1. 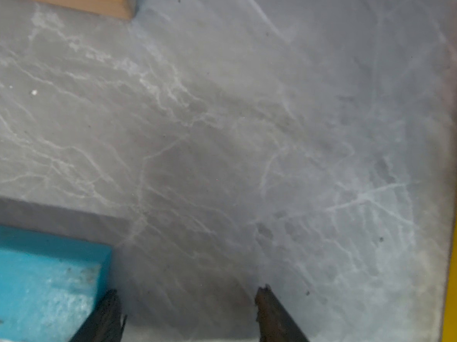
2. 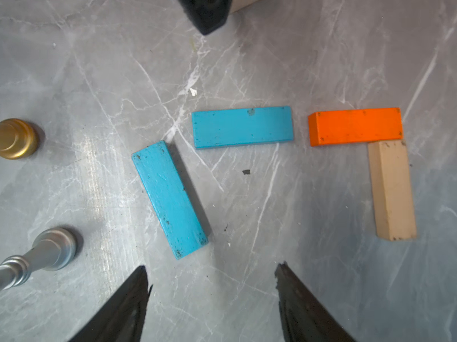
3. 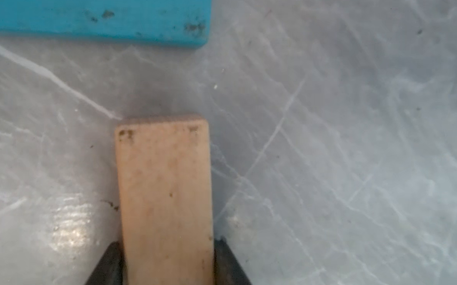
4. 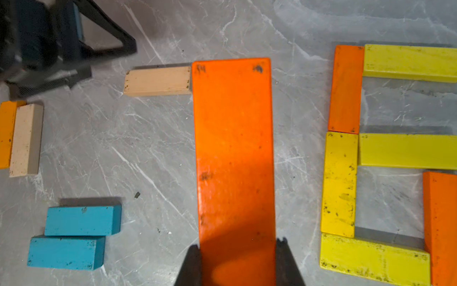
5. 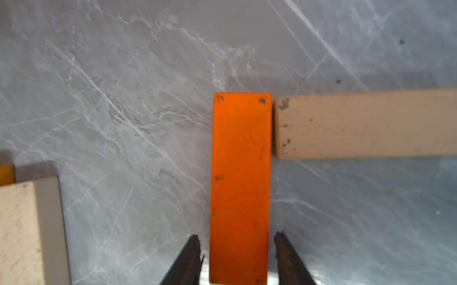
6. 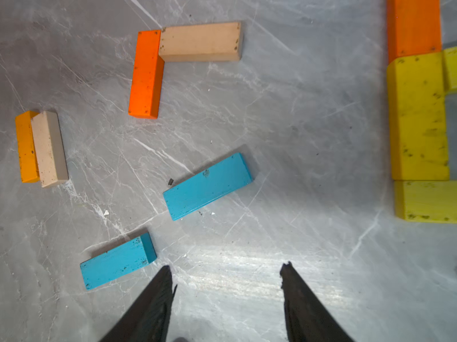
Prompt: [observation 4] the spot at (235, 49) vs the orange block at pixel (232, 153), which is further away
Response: Between the orange block at pixel (232, 153) and the spot at (235, 49), the one that lies farther from the camera is the spot at (235, 49).

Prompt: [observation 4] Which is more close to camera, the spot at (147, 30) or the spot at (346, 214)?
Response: Of the two, the spot at (147, 30) and the spot at (346, 214), the one nearest the camera is the spot at (346, 214).

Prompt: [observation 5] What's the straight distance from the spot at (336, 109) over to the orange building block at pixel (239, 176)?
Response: Measured point to point, the spot at (336, 109) and the orange building block at pixel (239, 176) are 5.5 cm apart.

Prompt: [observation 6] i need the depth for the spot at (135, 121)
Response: The depth of the spot at (135, 121) is 22.7 cm.

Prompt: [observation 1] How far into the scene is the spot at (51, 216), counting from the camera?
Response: From the look of it, the spot at (51, 216) is 8.8 cm from the camera.

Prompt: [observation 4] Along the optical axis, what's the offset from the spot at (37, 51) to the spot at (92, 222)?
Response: Subtracting the depth of the spot at (37, 51) from that of the spot at (92, 222) gives 11.6 cm.

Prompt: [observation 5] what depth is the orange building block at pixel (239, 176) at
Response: Measured from the camera, the orange building block at pixel (239, 176) is 9.7 cm away.

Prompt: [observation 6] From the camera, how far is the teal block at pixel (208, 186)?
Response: The depth of the teal block at pixel (208, 186) is 18.7 cm.

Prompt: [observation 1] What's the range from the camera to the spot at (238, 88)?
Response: The spot at (238, 88) has a depth from the camera of 9.6 cm.

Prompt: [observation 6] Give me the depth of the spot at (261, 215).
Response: From the look of it, the spot at (261, 215) is 18.8 cm from the camera.

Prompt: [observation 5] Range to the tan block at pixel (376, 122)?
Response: The tan block at pixel (376, 122) has a depth from the camera of 8.6 cm.

